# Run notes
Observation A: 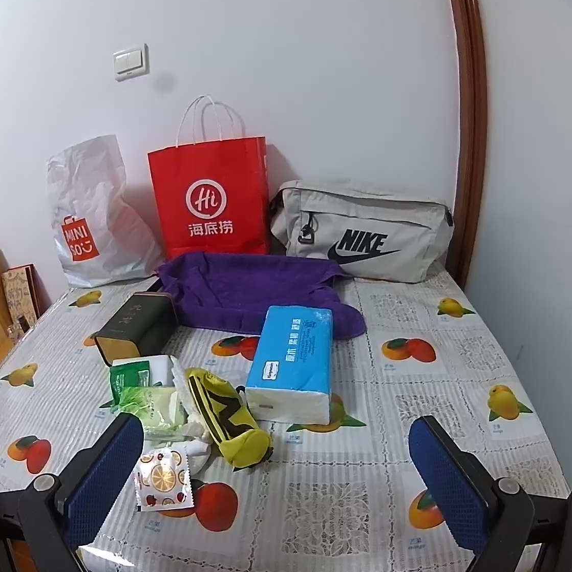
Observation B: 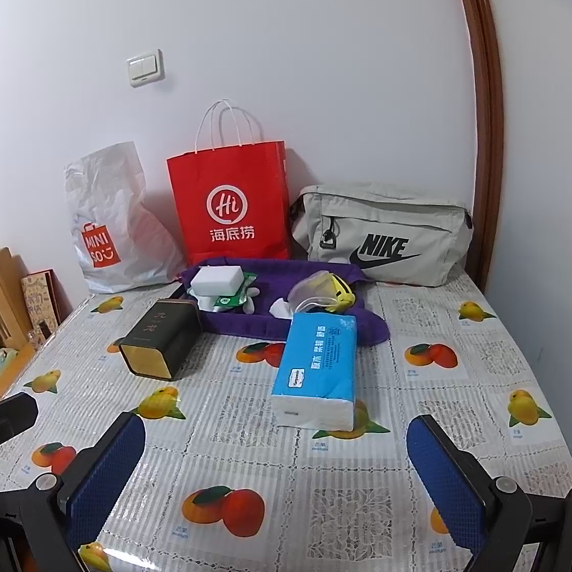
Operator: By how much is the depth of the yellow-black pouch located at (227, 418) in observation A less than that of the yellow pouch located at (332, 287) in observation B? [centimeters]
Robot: 23 centimetres
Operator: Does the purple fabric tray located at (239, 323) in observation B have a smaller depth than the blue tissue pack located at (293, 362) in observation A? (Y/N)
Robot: N
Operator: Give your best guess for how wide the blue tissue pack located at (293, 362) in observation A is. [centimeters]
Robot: about 9 centimetres
